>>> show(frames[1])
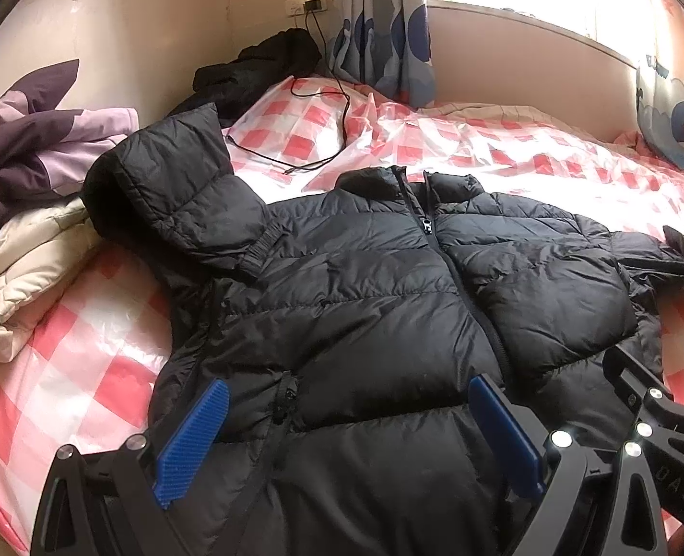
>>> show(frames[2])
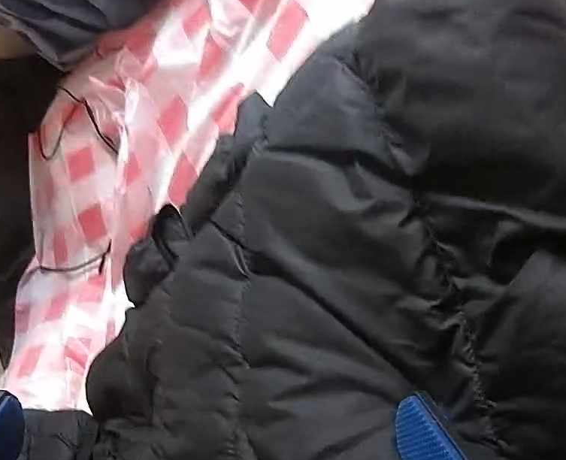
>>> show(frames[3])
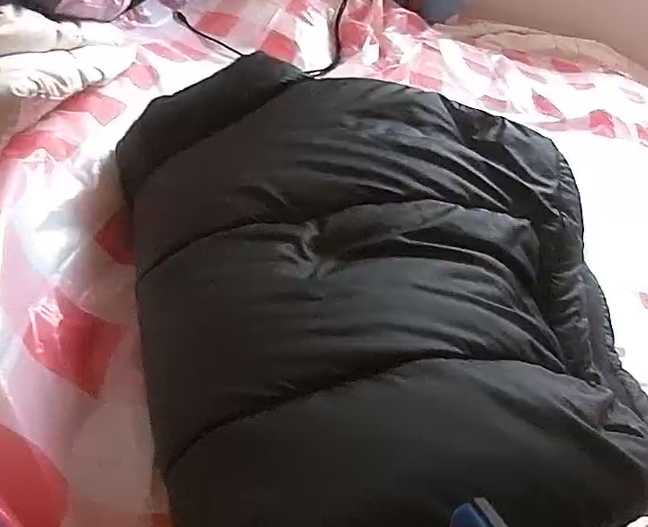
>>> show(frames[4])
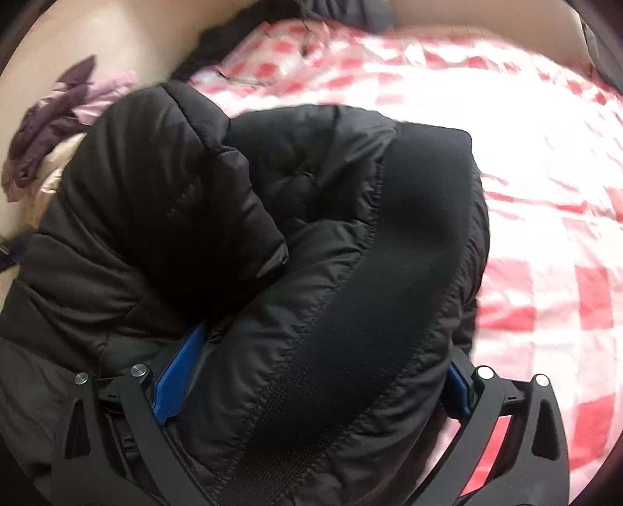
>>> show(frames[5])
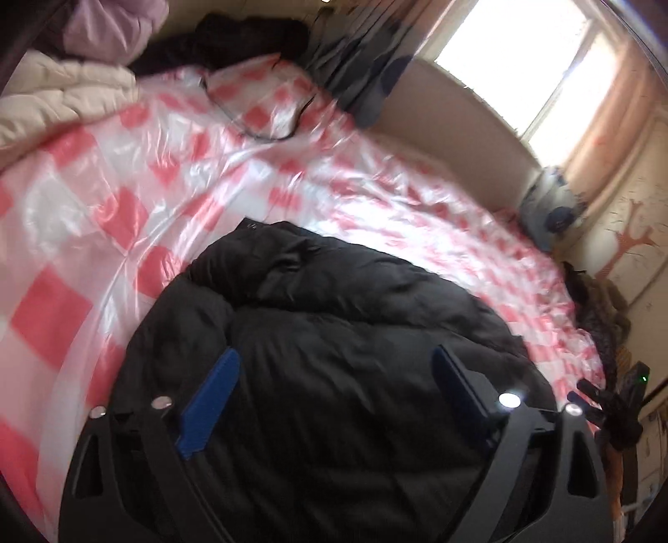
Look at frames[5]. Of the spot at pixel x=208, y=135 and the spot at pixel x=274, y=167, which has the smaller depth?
spot at pixel x=208, y=135

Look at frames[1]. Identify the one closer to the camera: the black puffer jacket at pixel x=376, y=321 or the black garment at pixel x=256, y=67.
black puffer jacket

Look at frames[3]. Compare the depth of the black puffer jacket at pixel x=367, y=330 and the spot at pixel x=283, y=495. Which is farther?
black puffer jacket at pixel x=367, y=330

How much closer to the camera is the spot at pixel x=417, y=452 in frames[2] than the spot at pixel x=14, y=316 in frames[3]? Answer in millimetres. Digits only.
173

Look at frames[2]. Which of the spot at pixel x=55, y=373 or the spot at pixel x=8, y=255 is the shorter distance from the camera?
spot at pixel x=55, y=373

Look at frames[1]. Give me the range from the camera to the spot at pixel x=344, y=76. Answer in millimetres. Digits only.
783

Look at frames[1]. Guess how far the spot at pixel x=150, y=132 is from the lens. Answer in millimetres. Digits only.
221

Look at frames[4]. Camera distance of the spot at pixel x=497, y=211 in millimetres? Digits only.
162

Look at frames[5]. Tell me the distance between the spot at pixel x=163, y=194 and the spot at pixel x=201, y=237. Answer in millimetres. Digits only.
75

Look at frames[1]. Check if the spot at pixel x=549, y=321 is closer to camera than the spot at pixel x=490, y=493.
No.

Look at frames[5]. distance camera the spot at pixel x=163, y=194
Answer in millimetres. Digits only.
244

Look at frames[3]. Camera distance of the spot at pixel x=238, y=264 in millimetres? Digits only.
255

